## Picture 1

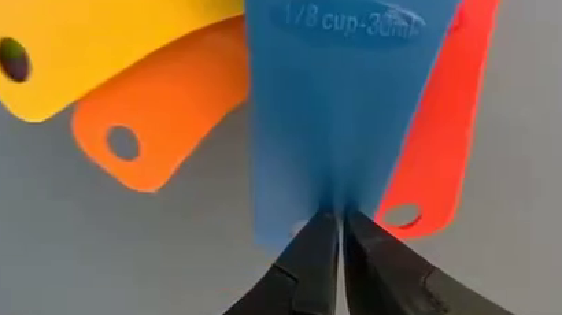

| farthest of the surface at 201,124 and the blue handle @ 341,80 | surface at 201,124 |
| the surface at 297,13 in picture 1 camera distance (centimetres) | 8.9 |
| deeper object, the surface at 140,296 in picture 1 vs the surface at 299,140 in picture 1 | surface at 140,296 in picture 1 |
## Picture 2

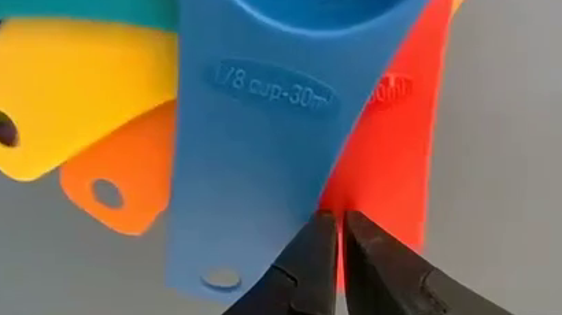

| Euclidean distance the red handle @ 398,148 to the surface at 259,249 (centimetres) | 4.6 |
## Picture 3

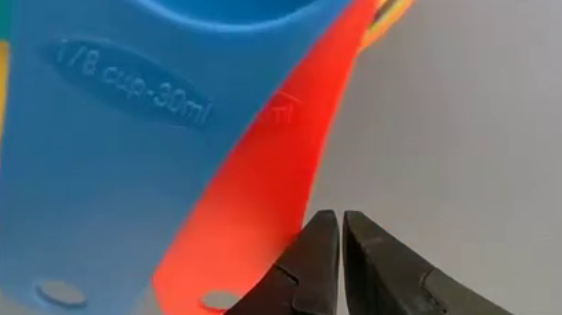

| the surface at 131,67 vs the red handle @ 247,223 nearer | surface at 131,67 |
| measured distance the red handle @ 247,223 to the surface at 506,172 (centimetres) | 10.5 |
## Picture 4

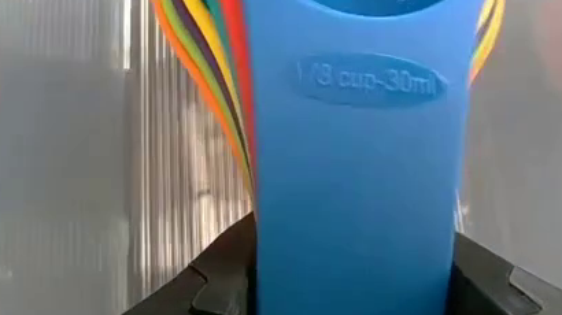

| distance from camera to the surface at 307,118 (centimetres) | 7.2 |
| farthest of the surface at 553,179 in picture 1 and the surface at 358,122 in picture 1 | surface at 553,179 in picture 1 |
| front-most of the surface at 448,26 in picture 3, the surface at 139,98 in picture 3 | surface at 139,98 in picture 3 |
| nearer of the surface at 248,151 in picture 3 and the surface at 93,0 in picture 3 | surface at 93,0 in picture 3 |
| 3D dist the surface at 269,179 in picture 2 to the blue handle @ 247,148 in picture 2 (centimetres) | 1.0 |
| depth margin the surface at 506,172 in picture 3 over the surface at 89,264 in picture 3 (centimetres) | 5.7 |
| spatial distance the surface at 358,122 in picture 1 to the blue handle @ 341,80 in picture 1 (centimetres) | 1.1 |
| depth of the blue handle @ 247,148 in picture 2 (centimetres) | 10.6 |
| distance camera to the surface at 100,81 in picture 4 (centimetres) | 18.7 |
